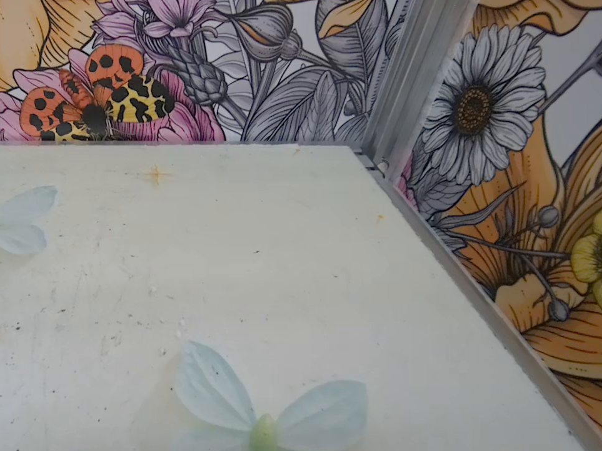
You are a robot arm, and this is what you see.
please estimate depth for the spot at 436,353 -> That's 278 millimeters.
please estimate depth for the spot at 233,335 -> That's 244 millimeters.
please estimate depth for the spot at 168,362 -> That's 216 millimeters.
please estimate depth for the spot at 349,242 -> That's 339 millimeters.
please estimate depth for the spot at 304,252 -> That's 318 millimeters.
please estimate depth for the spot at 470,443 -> That's 237 millimeters.
